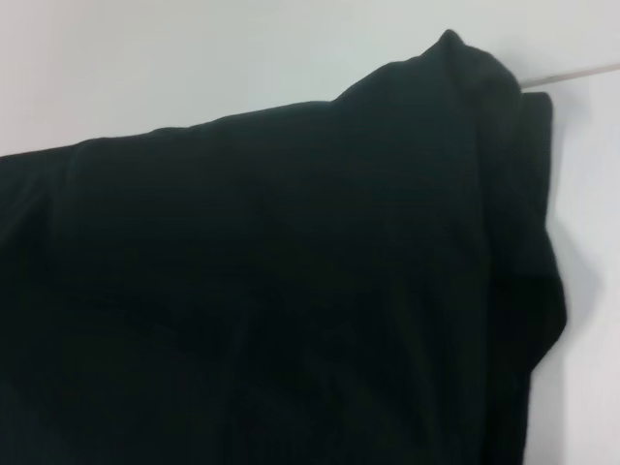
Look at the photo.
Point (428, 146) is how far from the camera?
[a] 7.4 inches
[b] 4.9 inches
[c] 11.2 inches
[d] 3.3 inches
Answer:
[c]
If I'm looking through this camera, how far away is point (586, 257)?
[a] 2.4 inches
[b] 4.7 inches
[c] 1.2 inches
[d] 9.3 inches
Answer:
[d]
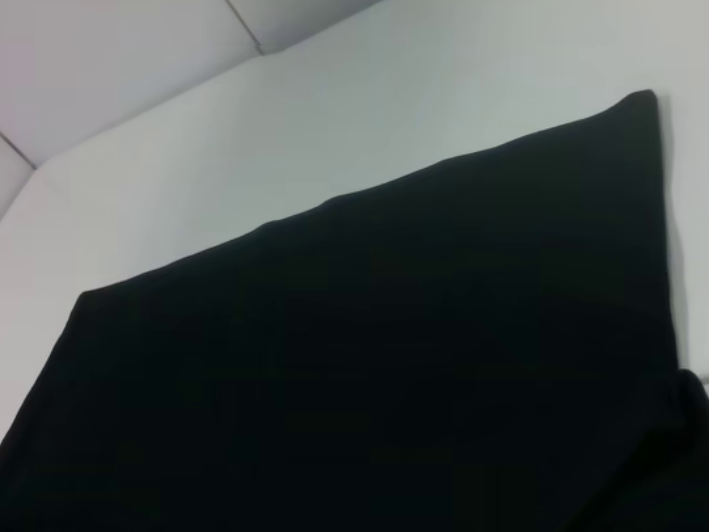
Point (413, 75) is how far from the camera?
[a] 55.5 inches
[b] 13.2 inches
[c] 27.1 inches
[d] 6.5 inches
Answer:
[c]
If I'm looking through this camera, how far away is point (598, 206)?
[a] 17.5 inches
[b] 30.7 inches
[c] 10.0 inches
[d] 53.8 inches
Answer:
[a]
